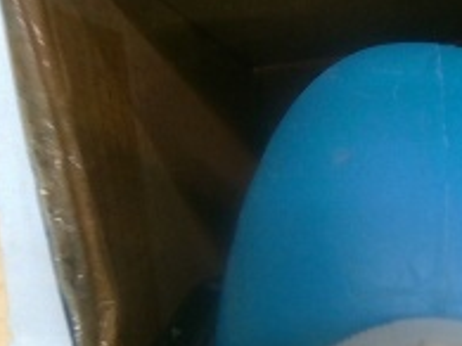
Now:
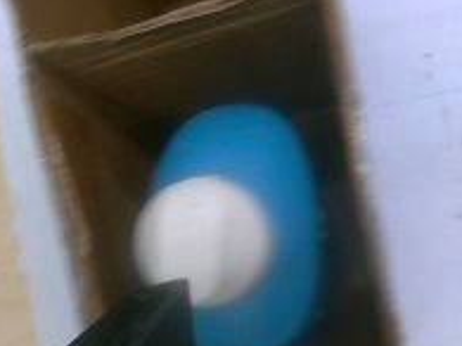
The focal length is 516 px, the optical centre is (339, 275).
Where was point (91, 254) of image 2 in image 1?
[119, 342]
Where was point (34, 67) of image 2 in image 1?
out of view
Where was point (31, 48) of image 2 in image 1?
out of view
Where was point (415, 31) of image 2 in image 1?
out of view
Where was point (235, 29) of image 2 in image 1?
out of view
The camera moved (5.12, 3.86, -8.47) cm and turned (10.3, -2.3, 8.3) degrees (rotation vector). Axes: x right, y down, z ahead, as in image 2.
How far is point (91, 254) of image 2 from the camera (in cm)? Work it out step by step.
Match in image 1: (119, 342)
Lens distortion: small
With the camera's turn undone = (119, 342) rotated by (-10.3, 2.3, -8.3) degrees = (153, 469)
Parallax in y = 469 - 254 = 215 px
Pixels from centre = 469 - 275 = 194 px
Depth = (focal length * move down - pixels from centre * move ahead) / parallax = (516 * 3.86 - 194 * (-8.47)) / 215 = (1991.76 - (-1643.18)) / 215 = 3634.94 / 215 = 16.9 cm
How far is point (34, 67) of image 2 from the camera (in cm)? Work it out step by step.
Match in image 1: out of view, so can't triangulate
Depth by eye ≈ 15.8 cm
